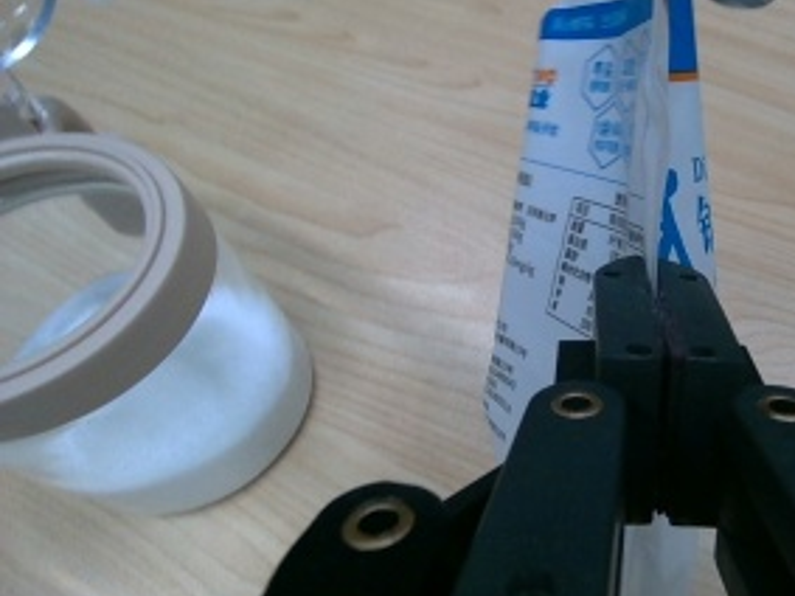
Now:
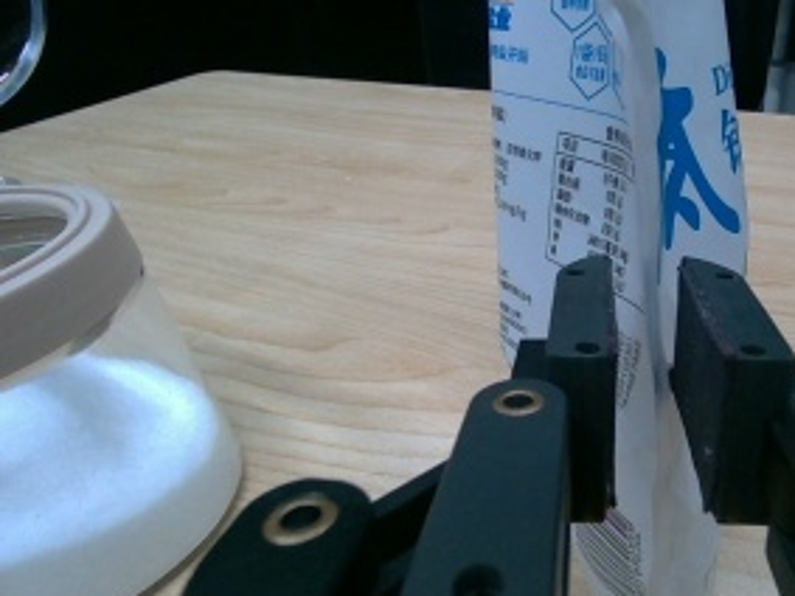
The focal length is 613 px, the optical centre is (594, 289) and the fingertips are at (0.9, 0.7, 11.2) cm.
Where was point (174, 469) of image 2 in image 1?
[265, 394]
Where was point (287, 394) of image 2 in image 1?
[337, 286]
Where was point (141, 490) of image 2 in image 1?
[243, 415]
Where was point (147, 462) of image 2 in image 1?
[243, 389]
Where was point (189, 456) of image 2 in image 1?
[275, 380]
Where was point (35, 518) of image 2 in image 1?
[168, 447]
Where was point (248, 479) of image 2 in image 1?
[318, 378]
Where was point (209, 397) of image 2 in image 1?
[279, 314]
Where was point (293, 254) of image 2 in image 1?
[319, 102]
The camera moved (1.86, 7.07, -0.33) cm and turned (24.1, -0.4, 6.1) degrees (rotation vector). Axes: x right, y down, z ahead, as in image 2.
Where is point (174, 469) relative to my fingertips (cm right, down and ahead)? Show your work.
Same point in image 1: (265, 394)
Lens distortion: small
Corrected for the turn = (265, 394) rotated by (-24.1, 0.4, -6.1) degrees = (236, 743)
Shift in y = 743 − 469 = 274 px
Pixels from centre = 743 − 289 = 454 px
Depth = (focal length × move down − pixels from centre × move ahead) / shift = (613 × 7.07 − 454 × (-0.33)) / 274 = (4333.91 − (-149.82)) / 274 = 4483.73 / 274 = 16.4 cm
Right of the camera ≈ -11.4 cm
Down from the camera ≈ 4.9 cm
From the fingertips = (right, down, depth) − fingertips = (-11.4, 4.9, 16.4) − (0.9, 0.7, 11.2) = (-12.3, 4.2, 5.2) cm
Would closing now pinch that exact spot? no
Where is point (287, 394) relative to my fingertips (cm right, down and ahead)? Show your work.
Same point in image 1: (337, 286)
Lens distortion: small
Corrected for the turn = (337, 286) rotated by (-24.1, 0.4, -6.1) degrees = (332, 590)
Shift in y = 590 − 394 = 196 px
Pixels from centre = 590 − 289 = 301 px
Depth = (focal length × move down − pixels from centre × move ahead) / shift = (613 × 7.07 − 301 × (-0.33)) / 196 = (4333.91 − (-99.33)) / 196 = 4433.24 / 196 = 22.6 cm
Right of the camera = (x − centre x) × depth / focal length = (287 − 594) × 22.6 / 613 = -11.3 cm
Down from the camera = (y − centre y) × depth / focal length = (394 − 289) × 22.6 / 613 = 3.9 cm
From the fingertips = (right, down, depth) − fingertips = (-11.3, 3.9, 22.6) − (0.9, 0.7, 11.2) = (-12.2, 3.2, 11.4) cm
Would closing now pinch that exact spot? no
